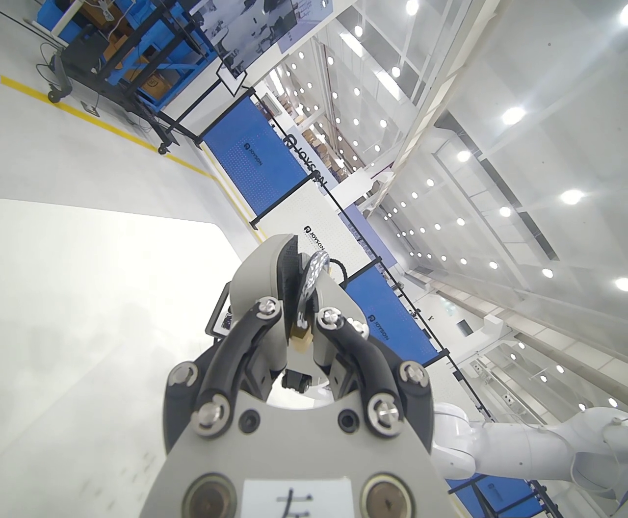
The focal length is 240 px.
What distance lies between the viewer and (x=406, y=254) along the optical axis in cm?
760.6

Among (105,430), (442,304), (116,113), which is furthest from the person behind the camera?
(442,304)

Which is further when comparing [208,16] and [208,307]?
[208,16]

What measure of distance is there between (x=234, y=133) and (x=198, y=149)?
53.7cm

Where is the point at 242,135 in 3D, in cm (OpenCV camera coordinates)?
(-85.6, -169.7, 317.2)

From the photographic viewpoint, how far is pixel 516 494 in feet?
7.735

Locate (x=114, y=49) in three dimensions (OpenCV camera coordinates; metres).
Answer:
(-1.764, -1.943, 1.948)

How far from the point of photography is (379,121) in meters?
6.285

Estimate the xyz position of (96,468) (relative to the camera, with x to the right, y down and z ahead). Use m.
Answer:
(-0.196, 0.197, 0.195)

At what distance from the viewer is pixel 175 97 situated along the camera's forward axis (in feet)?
8.519

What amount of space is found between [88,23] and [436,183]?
720.9cm

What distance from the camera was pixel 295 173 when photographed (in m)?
3.116

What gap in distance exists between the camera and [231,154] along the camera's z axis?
3.230 meters

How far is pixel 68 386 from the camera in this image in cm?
21.6

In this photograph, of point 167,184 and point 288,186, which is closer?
point 167,184

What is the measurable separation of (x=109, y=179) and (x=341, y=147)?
6.624 metres

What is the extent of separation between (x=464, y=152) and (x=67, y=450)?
23.713ft

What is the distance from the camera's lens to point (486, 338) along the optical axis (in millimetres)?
6194

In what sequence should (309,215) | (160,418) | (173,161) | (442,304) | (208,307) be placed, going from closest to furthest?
(160,418) → (208,307) → (173,161) → (309,215) → (442,304)

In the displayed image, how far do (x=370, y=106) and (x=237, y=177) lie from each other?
16.493 feet

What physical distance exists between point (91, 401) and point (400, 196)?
7944mm

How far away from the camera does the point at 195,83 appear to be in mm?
2576

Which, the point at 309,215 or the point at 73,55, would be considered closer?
the point at 73,55
